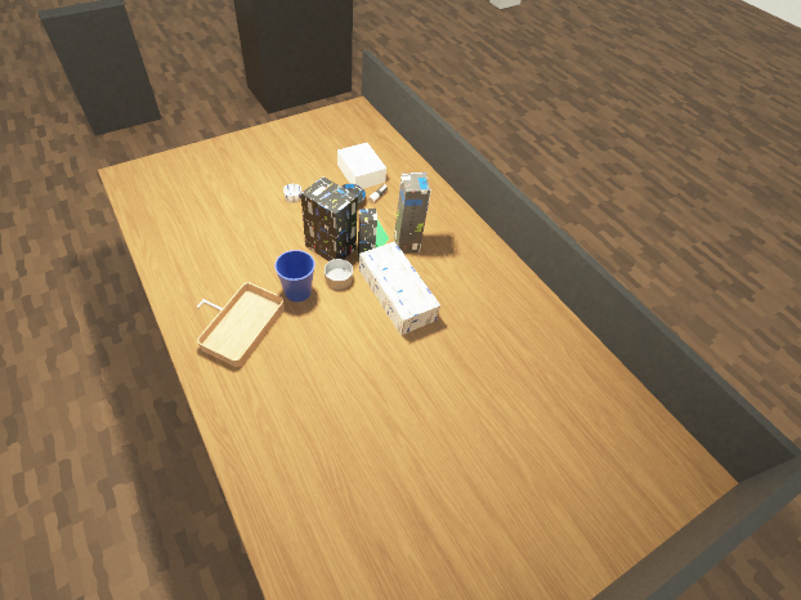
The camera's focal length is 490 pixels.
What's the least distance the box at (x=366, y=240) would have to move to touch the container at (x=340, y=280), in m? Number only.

0.043

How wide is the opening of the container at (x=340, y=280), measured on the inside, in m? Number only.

0.068

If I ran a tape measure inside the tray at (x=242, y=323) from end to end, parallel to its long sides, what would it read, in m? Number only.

0.192

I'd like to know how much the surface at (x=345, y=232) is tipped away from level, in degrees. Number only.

90

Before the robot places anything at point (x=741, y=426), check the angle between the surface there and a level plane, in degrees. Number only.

90

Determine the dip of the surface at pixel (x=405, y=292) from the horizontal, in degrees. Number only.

0

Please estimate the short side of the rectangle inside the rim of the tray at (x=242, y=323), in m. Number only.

0.108

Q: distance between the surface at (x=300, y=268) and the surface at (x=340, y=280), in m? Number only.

0.106

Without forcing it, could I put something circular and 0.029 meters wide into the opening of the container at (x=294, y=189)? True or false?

true

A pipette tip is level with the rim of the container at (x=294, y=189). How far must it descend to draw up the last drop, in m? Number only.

0.029

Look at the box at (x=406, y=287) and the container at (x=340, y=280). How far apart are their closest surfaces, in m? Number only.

0.024

